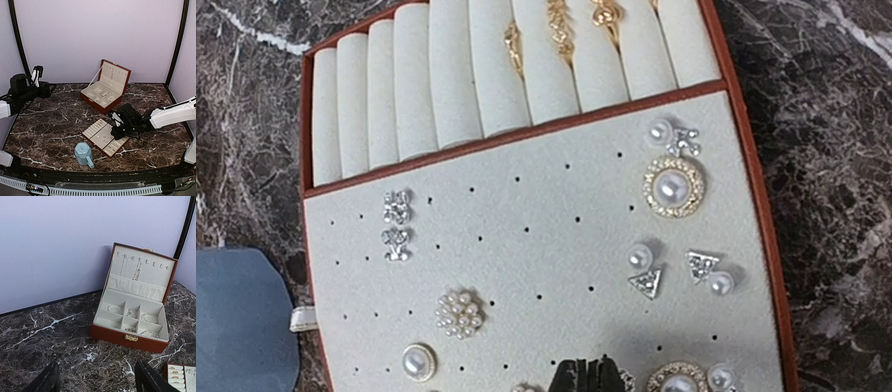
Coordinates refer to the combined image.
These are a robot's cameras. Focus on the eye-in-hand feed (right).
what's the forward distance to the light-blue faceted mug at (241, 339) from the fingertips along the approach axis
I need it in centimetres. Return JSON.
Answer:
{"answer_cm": 2.0}
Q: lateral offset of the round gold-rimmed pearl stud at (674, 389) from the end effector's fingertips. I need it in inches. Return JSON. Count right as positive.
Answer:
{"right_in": 0.9}
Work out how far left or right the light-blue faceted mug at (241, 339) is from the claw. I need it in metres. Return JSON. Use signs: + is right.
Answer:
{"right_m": -0.142}
